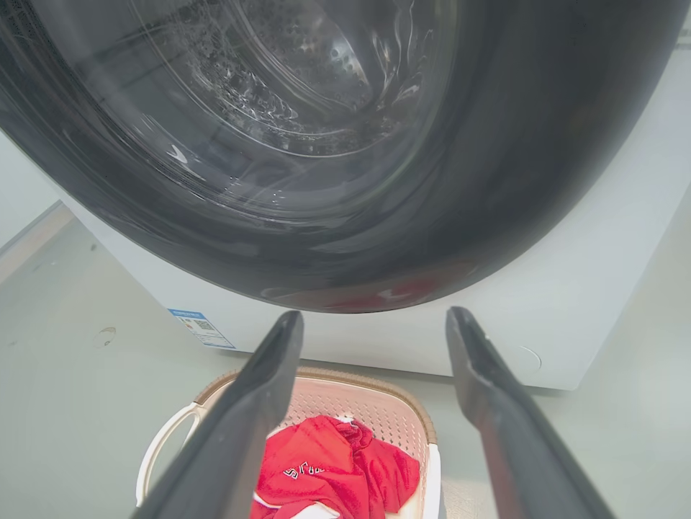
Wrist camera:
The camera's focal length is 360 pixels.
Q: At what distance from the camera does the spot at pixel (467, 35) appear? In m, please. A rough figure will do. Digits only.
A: 0.18
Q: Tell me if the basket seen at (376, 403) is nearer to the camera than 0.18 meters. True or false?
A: False.
